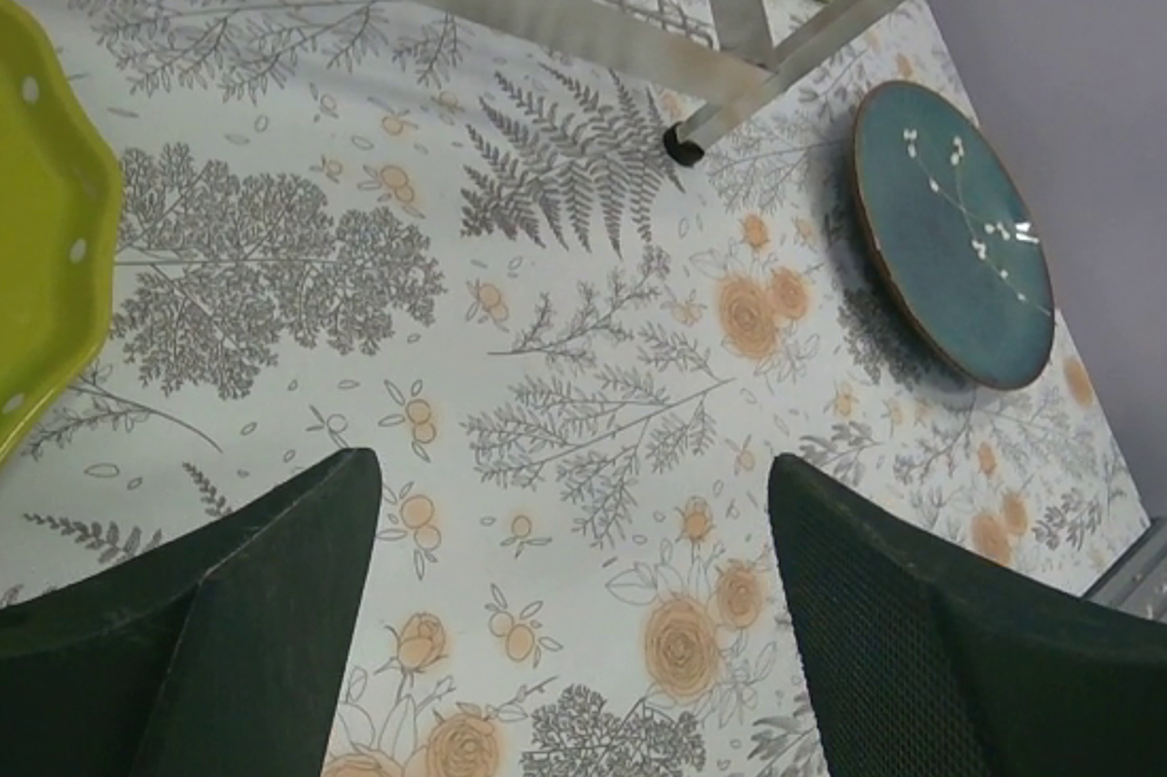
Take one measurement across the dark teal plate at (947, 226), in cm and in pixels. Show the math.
True size ≈ 21.3 cm
Edge pixels: (874, 91), (1030, 384)
Size in pixels = √((1030 - 874)² + (384 - 91)²) = 332 px
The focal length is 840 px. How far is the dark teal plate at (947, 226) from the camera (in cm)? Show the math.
Distance from the camera = focal length × true size / size in pixels = 840 × 21.3 / 332 = 53.9 cm
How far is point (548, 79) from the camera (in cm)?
39.8
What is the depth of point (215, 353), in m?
0.269
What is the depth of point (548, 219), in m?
0.371
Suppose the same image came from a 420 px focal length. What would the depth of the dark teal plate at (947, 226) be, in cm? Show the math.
Distance from the camera = focal length × true size / size in pixels = 420 × 21.3 / 332 = 26.9 cm
